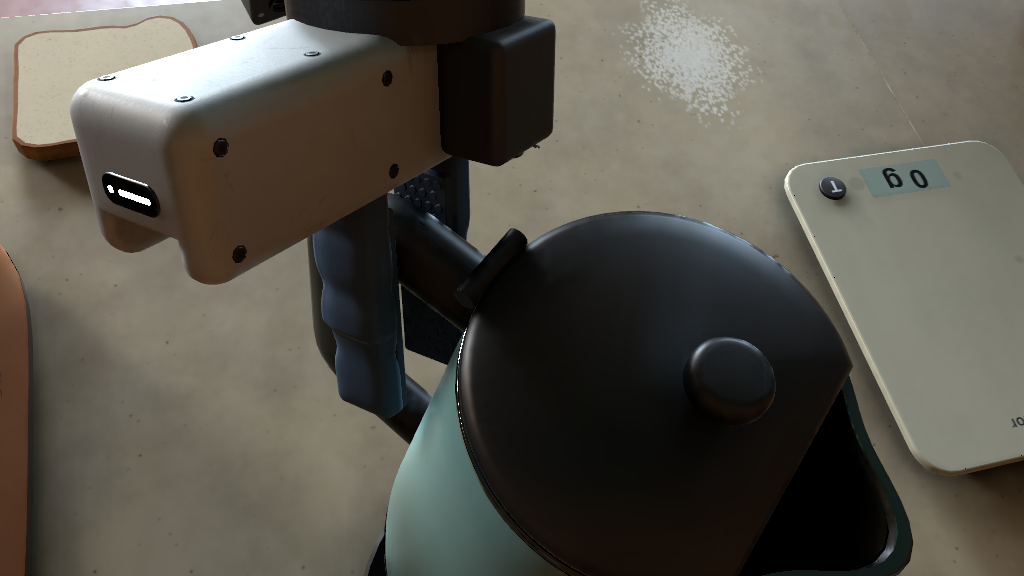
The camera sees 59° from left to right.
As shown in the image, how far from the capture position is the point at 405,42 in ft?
0.78

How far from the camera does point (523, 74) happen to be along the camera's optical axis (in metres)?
0.25

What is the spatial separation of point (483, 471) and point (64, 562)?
11.93 inches

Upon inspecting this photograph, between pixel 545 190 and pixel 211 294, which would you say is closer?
pixel 211 294

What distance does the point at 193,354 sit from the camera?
0.50 metres

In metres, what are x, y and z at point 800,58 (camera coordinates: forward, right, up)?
(0.678, 0.218, 0.173)

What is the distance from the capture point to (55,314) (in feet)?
1.65

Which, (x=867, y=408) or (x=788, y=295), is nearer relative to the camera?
(x=788, y=295)

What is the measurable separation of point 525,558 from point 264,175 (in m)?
0.12

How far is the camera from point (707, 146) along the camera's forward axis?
0.62m

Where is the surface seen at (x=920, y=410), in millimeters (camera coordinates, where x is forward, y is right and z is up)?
(515, 234, -70)

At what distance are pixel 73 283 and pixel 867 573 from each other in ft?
1.47

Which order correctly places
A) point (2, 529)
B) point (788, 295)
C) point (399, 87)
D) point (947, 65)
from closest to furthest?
point (399, 87) → point (788, 295) → point (2, 529) → point (947, 65)

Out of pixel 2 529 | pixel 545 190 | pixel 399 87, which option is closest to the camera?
pixel 399 87

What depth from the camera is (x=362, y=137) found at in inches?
9.10

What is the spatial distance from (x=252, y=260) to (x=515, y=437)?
8.2cm

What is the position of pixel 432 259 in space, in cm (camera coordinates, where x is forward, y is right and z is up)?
(27.8, -2.5, 0.9)

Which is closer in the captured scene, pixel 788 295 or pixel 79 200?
pixel 788 295

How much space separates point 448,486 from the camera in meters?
0.27

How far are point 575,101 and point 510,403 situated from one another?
1.384ft

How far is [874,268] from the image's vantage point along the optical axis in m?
0.56

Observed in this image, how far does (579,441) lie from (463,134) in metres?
0.09

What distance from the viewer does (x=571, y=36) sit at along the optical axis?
66.2cm
